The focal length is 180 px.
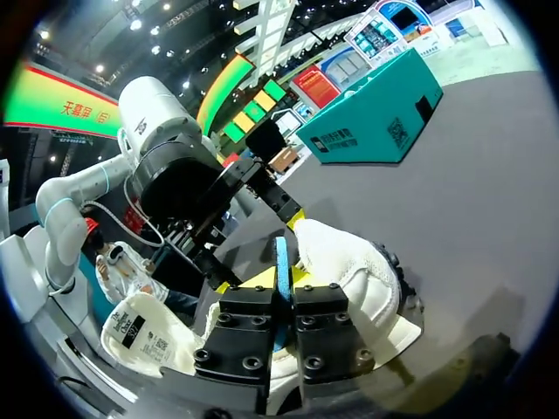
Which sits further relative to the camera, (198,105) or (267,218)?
(198,105)

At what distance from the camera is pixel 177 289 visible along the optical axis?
185.2cm

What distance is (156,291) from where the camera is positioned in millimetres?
1059

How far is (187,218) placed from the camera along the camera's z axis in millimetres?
185

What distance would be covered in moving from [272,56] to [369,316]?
898.0 cm

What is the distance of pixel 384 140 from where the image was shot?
0.263 meters

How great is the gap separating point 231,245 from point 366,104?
2.234 ft

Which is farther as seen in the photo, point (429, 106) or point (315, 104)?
point (315, 104)

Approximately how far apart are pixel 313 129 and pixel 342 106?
177mm

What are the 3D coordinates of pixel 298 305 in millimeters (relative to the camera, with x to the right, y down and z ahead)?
(7, 47, 73)

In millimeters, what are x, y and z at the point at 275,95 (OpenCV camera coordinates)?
(-328, -4416, 6886)

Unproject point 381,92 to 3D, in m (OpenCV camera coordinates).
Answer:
(0.163, -0.182, 0.239)

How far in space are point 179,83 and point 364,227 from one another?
25.078ft

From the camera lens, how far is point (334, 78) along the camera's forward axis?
6215 mm

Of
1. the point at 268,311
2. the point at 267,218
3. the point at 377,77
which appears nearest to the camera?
the point at 268,311

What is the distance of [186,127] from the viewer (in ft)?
0.625

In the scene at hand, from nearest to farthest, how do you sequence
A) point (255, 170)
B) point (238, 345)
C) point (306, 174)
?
point (238, 345)
point (255, 170)
point (306, 174)

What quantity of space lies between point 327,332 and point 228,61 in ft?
27.189

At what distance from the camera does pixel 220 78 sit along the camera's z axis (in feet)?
19.508

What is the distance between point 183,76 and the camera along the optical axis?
16.188 ft

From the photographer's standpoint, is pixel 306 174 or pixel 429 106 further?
pixel 306 174

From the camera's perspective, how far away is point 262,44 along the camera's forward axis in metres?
5.596

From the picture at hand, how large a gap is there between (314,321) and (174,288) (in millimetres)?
2477
